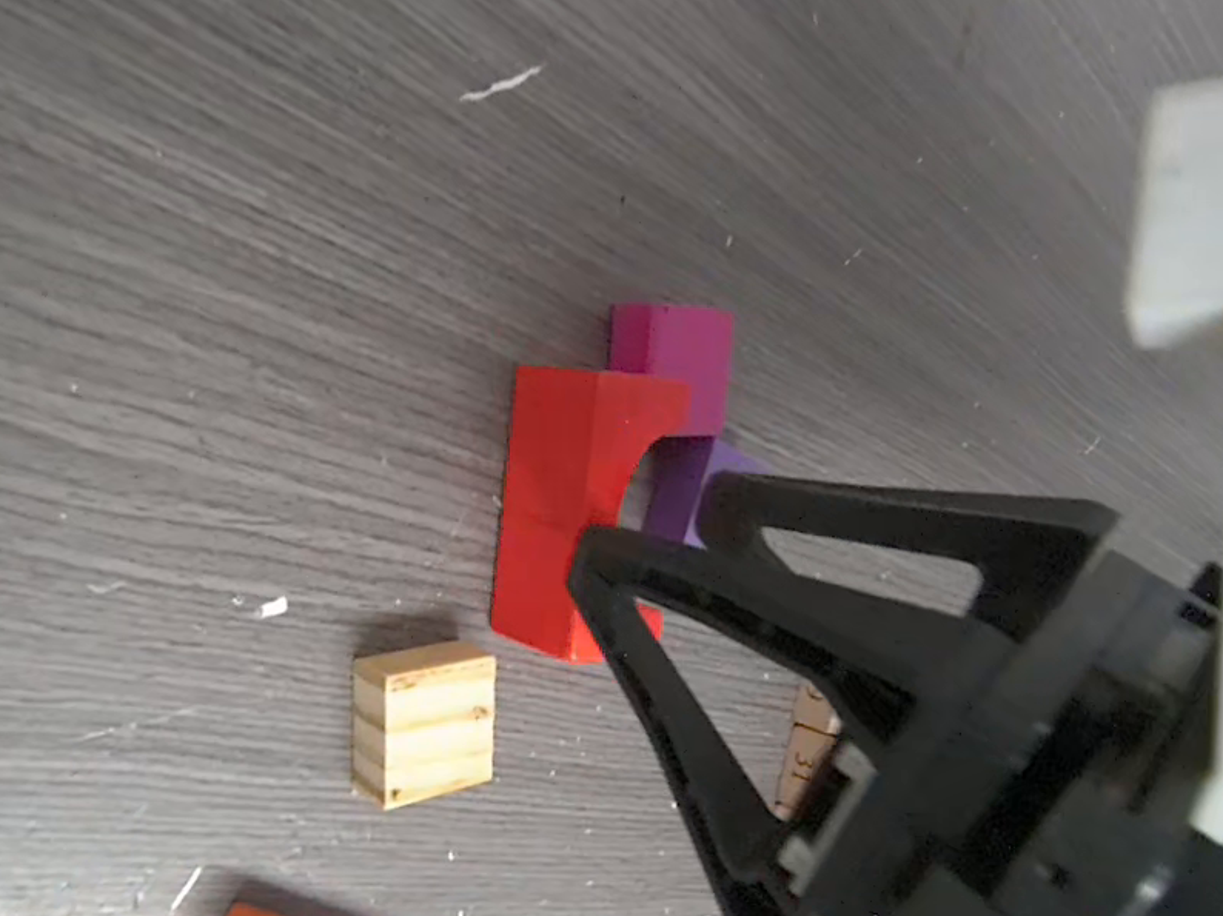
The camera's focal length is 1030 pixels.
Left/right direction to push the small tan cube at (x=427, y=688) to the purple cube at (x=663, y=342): right.
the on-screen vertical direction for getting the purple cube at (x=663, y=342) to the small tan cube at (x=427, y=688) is down
